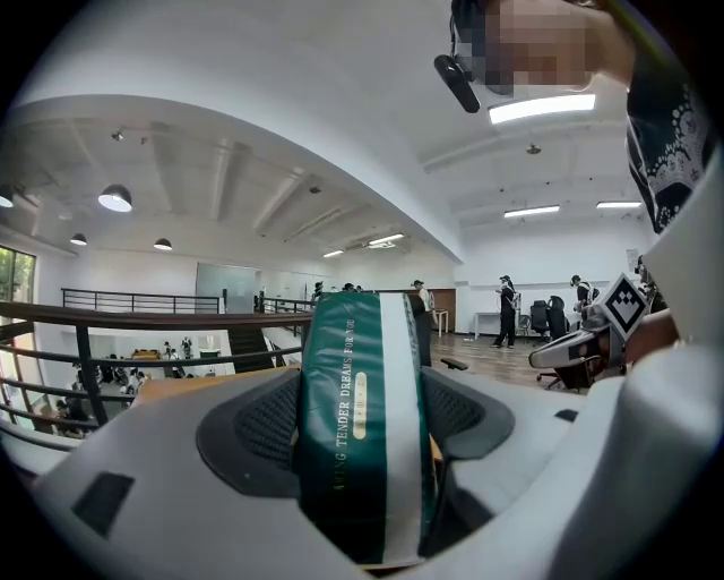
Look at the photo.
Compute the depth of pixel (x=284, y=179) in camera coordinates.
10.7 feet
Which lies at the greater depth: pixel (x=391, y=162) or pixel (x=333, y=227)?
Pixel (x=333, y=227)
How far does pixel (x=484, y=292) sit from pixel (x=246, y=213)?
24.5 feet
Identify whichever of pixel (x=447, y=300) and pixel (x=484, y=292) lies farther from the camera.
Pixel (x=447, y=300)
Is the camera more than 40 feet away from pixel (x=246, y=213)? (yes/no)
No
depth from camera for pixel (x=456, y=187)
10.3 feet
